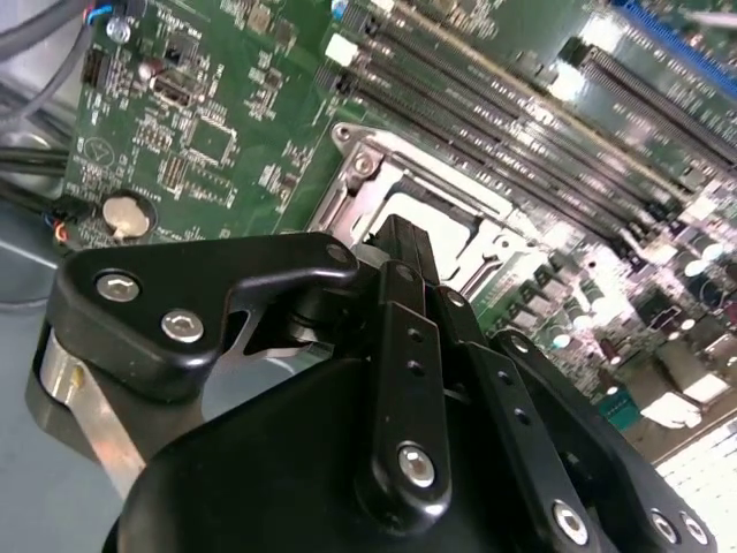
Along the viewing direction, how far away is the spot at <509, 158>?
approximately 17.9 cm
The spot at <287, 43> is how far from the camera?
approximately 16.2 cm
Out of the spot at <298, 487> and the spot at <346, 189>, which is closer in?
the spot at <298, 487>
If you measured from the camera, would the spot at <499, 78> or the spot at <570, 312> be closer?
the spot at <499, 78>
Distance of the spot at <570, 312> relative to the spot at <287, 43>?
approximately 17.1 cm
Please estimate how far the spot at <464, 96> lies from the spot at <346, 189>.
approximately 5.7 cm
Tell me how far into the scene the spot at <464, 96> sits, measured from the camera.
approximately 16.7 cm
